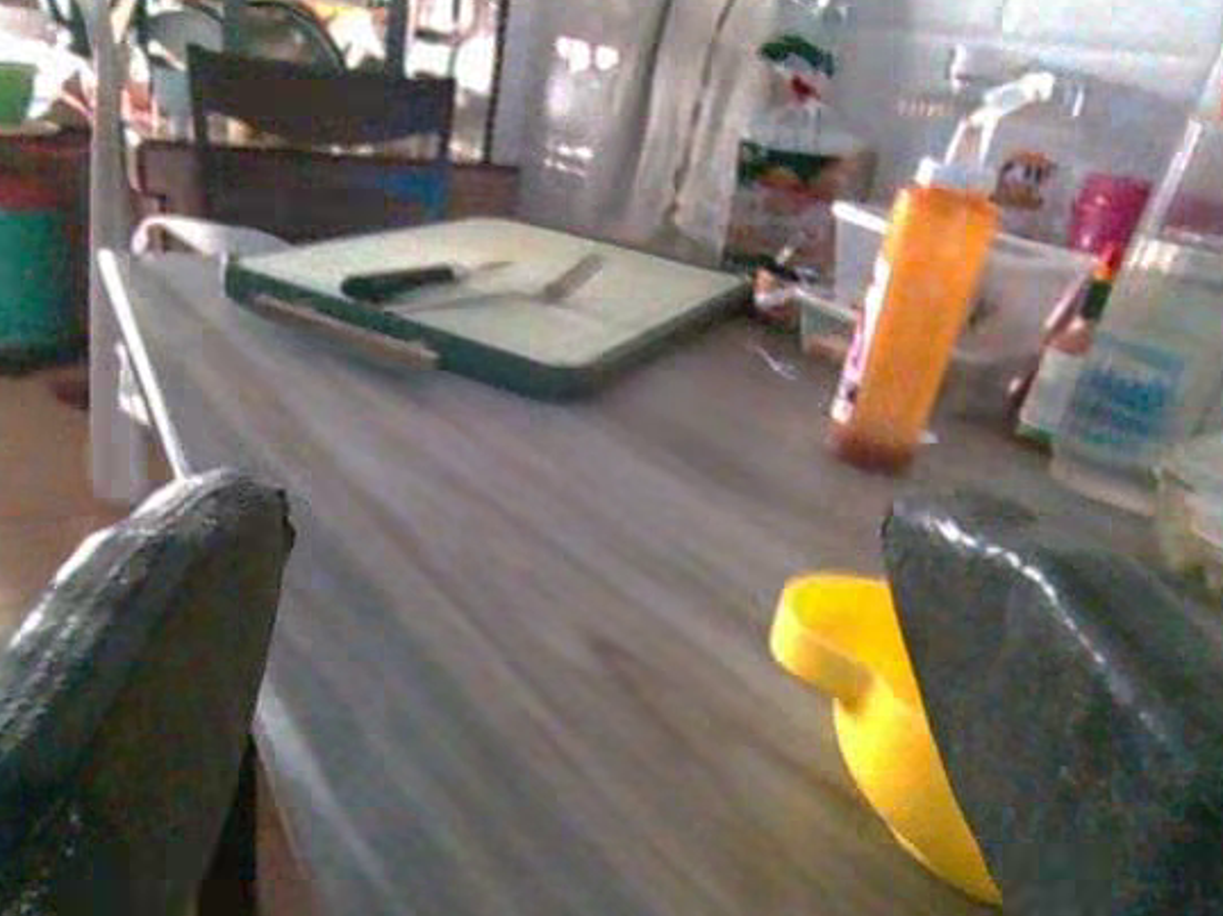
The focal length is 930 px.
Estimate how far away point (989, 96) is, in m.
0.715
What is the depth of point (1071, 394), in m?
0.565
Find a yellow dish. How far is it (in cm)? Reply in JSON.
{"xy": [835, 626], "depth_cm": 25.0}
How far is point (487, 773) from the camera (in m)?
0.256
